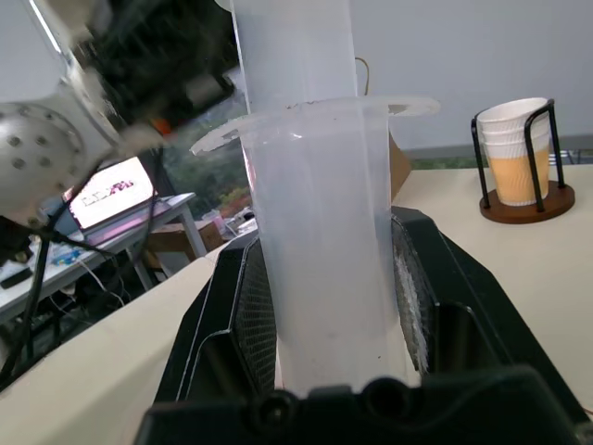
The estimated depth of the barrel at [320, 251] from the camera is 0.08 m.
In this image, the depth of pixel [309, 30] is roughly 0.08 m.
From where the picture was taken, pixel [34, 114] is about 0.20 m away.
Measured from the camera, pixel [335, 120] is 0.08 m away.
